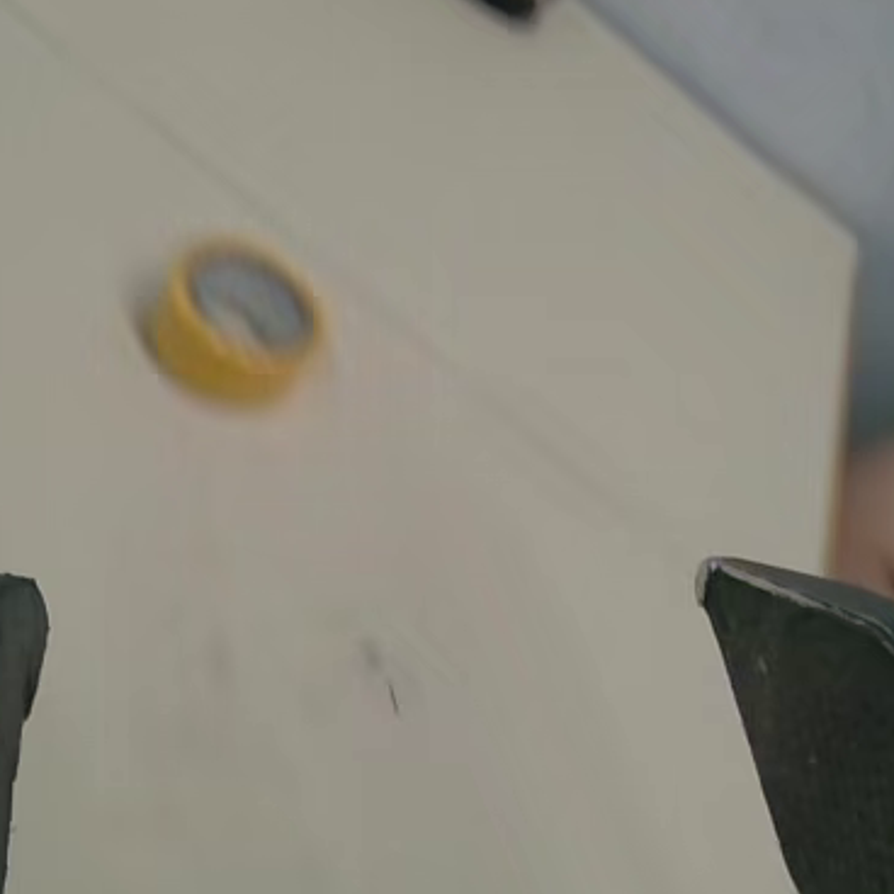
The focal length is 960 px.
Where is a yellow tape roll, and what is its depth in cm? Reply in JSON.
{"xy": [234, 326], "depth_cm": 25.4}
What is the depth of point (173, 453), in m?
0.241
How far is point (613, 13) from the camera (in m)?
0.599
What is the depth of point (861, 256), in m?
0.610
